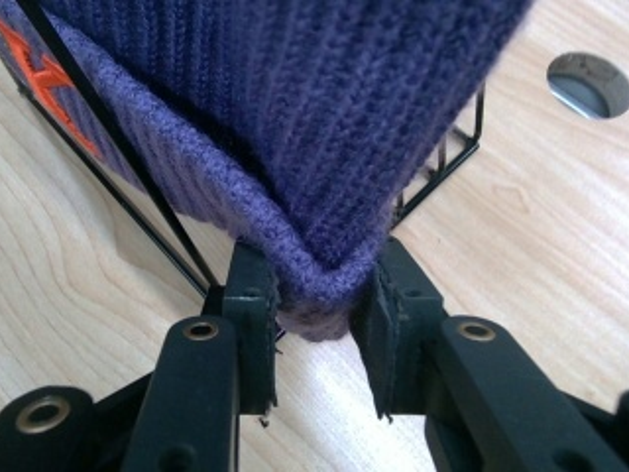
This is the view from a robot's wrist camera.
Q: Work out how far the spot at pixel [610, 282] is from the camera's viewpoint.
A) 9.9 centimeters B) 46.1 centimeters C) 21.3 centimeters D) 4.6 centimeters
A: C
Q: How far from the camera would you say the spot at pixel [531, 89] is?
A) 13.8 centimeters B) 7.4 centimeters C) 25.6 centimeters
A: C
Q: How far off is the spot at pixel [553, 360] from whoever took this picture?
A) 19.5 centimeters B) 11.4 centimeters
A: A
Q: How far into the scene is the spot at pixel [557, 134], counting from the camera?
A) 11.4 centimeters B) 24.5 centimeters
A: B
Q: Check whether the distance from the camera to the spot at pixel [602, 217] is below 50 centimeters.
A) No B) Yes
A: B
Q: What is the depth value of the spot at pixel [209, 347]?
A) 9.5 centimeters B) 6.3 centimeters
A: B
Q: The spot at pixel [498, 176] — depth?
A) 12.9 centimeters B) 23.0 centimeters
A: B
